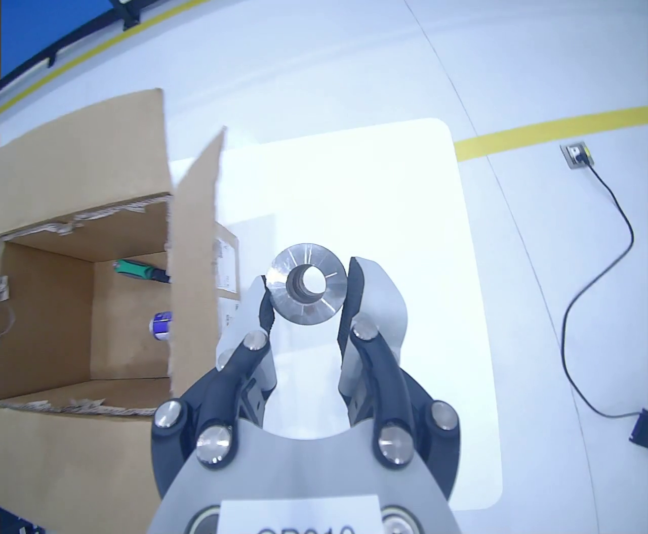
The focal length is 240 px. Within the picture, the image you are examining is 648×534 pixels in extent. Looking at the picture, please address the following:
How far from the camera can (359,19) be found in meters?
1.23

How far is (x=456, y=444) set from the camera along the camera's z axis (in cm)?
6.5

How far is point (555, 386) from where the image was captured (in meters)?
0.77

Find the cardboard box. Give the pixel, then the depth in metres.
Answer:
(85, 146), 0.273 metres

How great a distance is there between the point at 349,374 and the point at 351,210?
342 millimetres

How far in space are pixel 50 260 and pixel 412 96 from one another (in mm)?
1396

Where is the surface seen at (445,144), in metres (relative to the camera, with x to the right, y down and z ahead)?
(0.225, -0.210, 0.397)

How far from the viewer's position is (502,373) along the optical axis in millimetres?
803

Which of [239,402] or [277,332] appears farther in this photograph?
[277,332]

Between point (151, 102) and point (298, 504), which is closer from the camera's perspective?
point (298, 504)

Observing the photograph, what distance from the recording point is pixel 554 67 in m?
1.02

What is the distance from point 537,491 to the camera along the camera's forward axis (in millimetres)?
699

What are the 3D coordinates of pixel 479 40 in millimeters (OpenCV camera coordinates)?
(850, -1166, 1102)

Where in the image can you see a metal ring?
(284, 304)

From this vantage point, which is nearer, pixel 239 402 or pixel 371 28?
pixel 239 402

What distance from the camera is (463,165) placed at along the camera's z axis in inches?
39.27

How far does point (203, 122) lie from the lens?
1.26 m

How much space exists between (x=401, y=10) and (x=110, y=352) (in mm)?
1954

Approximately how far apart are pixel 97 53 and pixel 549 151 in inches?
109.66
